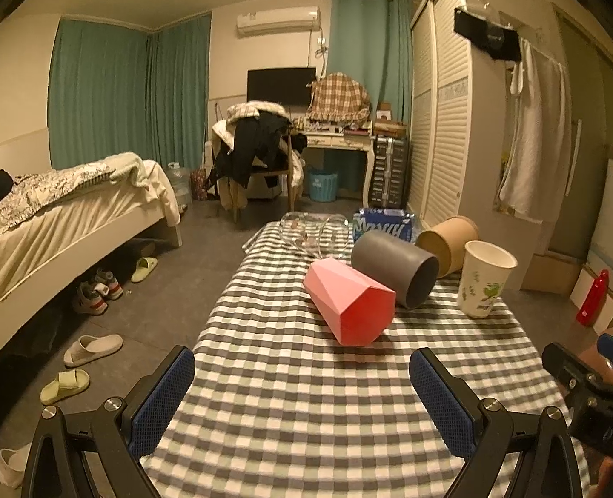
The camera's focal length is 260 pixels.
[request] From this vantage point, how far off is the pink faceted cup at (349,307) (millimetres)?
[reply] It's roughly 214 millimetres from the lens.
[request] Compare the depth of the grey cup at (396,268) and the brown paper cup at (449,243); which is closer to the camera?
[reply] The grey cup is nearer the lens.
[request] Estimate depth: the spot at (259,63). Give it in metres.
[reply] About 2.322 metres.
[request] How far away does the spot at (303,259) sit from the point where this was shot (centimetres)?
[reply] Approximately 39.4 centimetres.
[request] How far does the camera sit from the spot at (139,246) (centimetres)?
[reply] It's 146.7 centimetres away.
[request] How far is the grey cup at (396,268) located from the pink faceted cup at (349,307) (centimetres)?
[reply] About 9.5 centimetres, straight-line.
